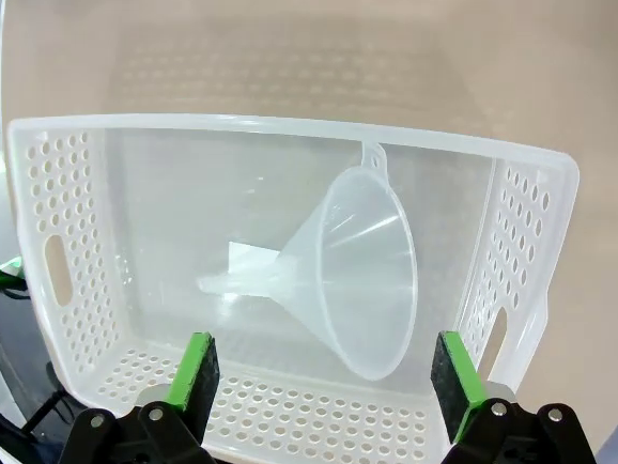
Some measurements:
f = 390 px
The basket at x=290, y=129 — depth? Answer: 14.2 centimeters.
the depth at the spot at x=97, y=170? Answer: 24.9 centimeters.
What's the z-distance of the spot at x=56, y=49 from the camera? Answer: 22.6 centimeters.
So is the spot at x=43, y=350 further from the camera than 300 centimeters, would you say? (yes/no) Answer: No.
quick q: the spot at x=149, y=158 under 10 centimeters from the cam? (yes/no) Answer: No.
